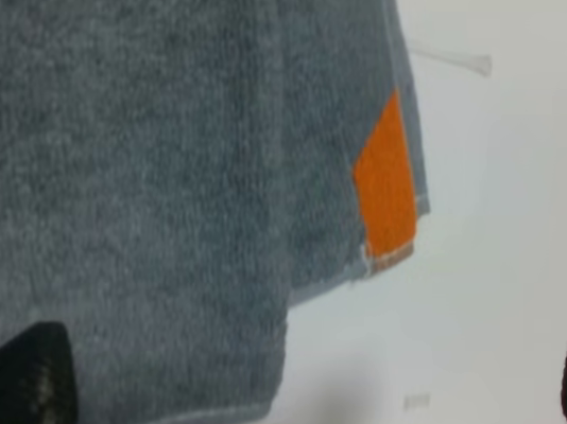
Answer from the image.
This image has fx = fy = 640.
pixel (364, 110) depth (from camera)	178 mm
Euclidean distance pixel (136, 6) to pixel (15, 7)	25 mm
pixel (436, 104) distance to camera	193 mm
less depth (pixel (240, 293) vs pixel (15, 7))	pixel (15, 7)
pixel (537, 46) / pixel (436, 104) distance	39 mm
